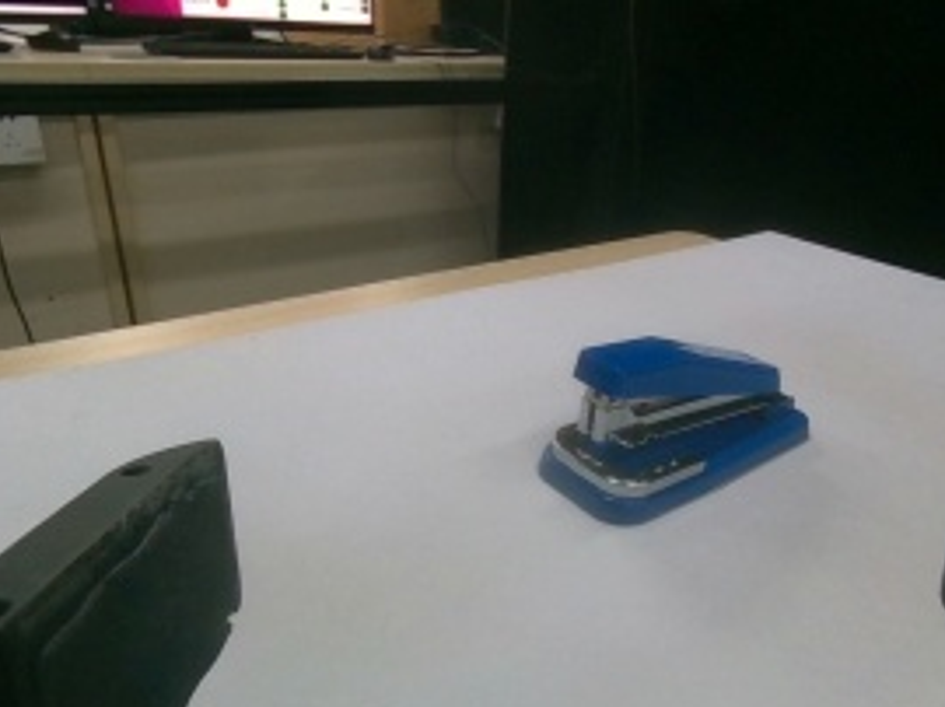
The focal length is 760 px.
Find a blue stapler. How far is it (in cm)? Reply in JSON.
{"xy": [687, 418], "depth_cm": 32.5}
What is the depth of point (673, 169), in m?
1.169
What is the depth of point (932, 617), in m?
0.261
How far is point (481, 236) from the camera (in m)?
2.006
